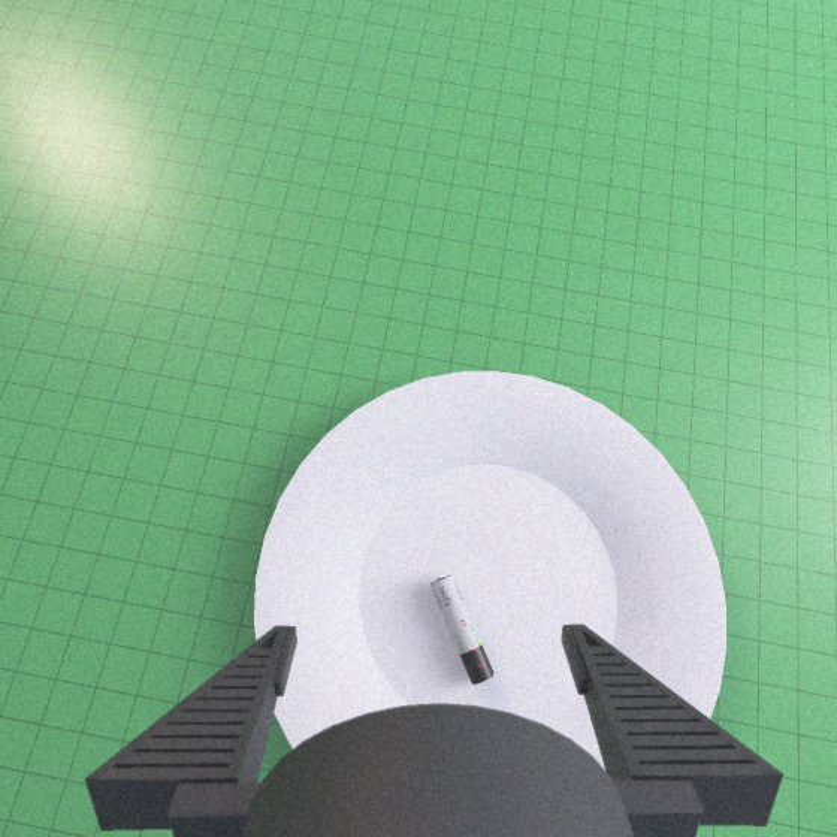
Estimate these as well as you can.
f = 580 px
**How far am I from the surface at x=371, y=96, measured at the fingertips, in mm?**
Roughly 311 millimeters.

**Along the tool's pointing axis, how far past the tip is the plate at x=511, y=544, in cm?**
Around 10.7 centimeters to go.

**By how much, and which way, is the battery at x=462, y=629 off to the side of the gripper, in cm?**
Something like 1.6 centimeters to the right.

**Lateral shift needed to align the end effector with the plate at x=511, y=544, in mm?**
It comes to 40 millimeters to the right.

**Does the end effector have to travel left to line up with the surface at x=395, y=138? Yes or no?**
Yes.

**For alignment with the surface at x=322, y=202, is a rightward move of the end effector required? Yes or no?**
No.

